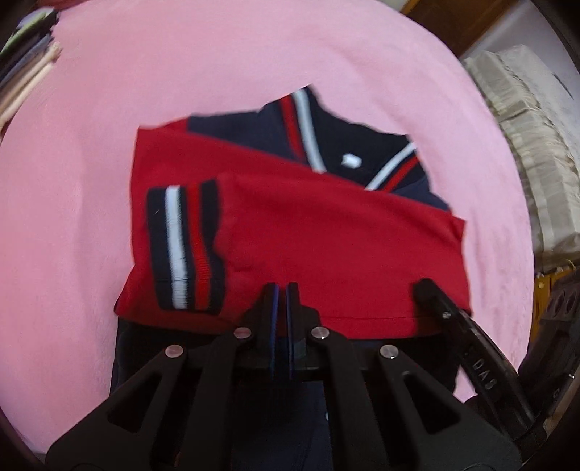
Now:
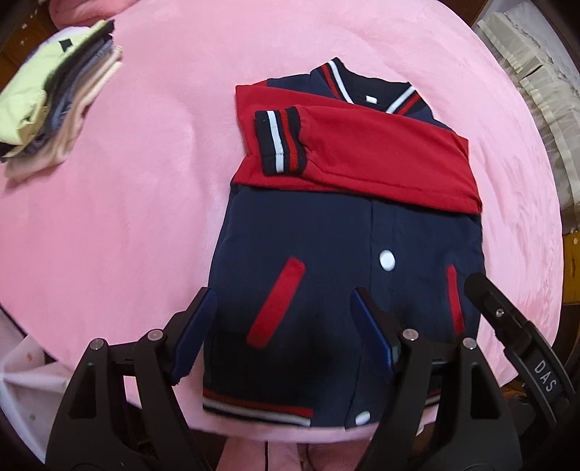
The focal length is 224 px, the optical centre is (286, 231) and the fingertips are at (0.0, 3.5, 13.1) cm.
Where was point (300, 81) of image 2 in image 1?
[241, 124]
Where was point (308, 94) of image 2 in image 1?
[249, 149]
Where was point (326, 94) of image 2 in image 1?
[280, 150]
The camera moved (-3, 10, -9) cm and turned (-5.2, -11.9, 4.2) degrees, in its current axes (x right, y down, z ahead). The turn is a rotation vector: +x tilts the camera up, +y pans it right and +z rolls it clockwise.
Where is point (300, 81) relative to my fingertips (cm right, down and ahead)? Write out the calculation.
In image 1: (241, 124)
Lens distortion: too large to triangulate
Estimated depth ≈ 24.3 cm
Right of the camera ≈ 1.8 cm
Down from the camera ≈ -19.5 cm
From the fingertips = (right, down, depth) − fingertips = (1.8, -19.5, 24.3) − (0.0, 3.5, 13.1) = (1.8, -23.0, 11.2) cm
Would the fingertips close on that exact spot? no
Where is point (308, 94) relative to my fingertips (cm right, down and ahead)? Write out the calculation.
In image 1: (249, 149)
Lens distortion: too large to triangulate
Estimated depth ≈ 22.6 cm
Right of the camera ≈ 2.6 cm
Down from the camera ≈ -16.0 cm
From the fingertips = (right, down, depth) − fingertips = (2.6, -16.0, 22.6) − (0.0, 3.5, 13.1) = (2.6, -19.5, 9.5) cm
Would the fingertips close on that exact spot? no
